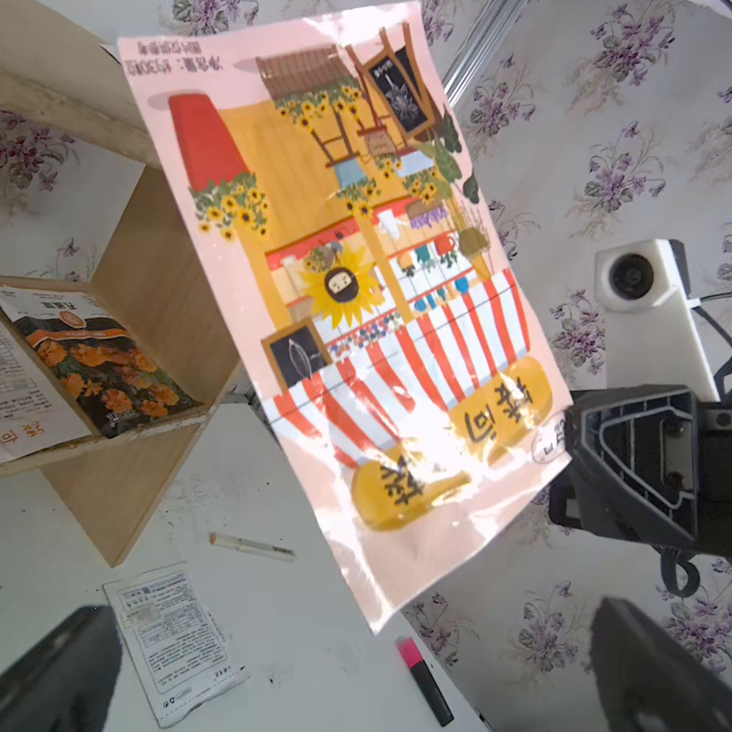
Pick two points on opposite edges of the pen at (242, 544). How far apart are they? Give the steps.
True size ~ 13.0 cm
Edges: (209, 537), (297, 557)
Size in the image = sqrt((297 - 209)**2 + (557 - 537)**2) = 90 px
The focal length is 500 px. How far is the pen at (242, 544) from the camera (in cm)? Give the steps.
Distance from the camera = focal length * true size / size in the image = 500 * 13.0 / 90 = 72.2 cm
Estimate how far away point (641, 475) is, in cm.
20.7
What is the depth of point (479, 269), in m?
0.213
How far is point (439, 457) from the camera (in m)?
0.182
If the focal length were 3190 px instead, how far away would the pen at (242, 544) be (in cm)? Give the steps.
Distance from the camera = focal length * true size / size in the image = 3190 * 13.0 / 90 = 460.8 cm
